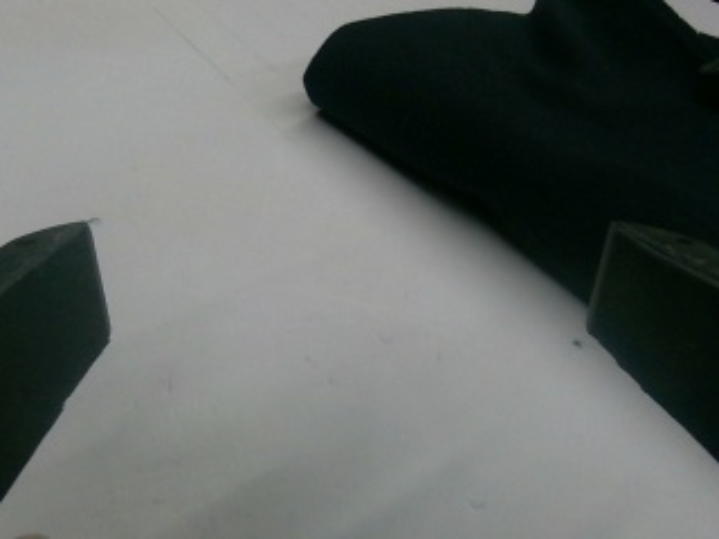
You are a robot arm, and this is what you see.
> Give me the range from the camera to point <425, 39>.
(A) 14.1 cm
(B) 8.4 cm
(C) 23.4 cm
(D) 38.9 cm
(C) 23.4 cm
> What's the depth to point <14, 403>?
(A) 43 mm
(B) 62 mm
(B) 62 mm
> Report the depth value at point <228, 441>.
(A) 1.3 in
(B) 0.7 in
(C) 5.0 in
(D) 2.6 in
(C) 5.0 in
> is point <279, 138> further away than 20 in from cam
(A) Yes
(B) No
(B) No
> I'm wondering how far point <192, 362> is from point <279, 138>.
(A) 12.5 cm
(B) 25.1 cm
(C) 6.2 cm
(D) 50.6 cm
(A) 12.5 cm
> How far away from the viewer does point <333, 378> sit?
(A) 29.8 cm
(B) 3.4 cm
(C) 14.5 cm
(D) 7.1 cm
(C) 14.5 cm
